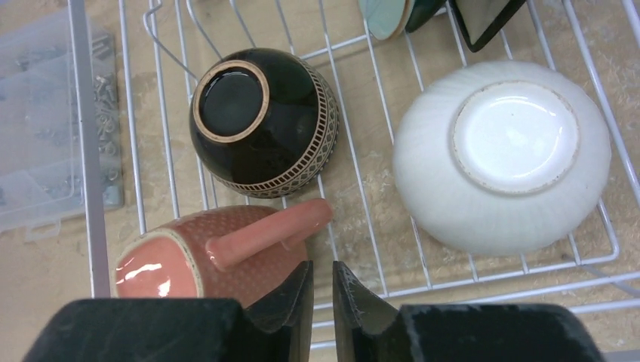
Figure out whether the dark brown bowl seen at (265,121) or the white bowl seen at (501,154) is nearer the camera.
white bowl
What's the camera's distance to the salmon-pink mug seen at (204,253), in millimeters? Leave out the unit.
155
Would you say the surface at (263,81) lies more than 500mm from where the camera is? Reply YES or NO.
NO
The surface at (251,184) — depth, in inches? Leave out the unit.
8.7
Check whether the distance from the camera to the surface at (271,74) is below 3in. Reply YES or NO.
NO
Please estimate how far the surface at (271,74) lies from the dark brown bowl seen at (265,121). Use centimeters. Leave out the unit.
3.2
